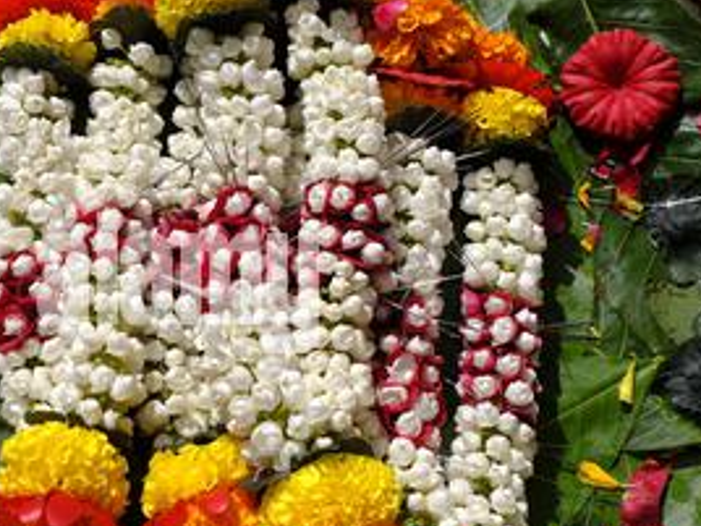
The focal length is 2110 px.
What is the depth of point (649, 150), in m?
0.883
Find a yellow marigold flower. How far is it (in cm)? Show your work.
Pixel: (333, 501)
Endpoints: (260, 516), (396, 485)
Span in pixels = √((396 - 260)² + (516 - 485)²) = 139 px
Real span ≈ 5.0 cm
Depth = focal length · real span / span in pixels = 2110 · 5.0 / 139 = 75.9 cm
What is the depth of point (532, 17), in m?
0.897
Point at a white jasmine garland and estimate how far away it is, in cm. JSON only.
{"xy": [495, 375], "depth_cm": 81.8}
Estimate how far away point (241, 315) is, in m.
0.790
